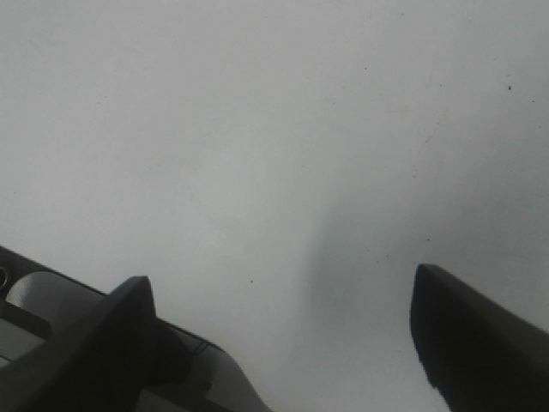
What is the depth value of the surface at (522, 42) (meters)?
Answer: Estimated at 0.255 m.
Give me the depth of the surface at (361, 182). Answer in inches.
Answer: That's 10.3 in.
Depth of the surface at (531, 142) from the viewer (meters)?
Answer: I'd estimate 0.252 m.
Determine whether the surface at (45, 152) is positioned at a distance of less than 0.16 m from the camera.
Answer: no
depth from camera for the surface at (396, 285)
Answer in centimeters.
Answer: It's about 25.7 cm away.
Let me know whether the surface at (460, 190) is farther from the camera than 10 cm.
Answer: yes
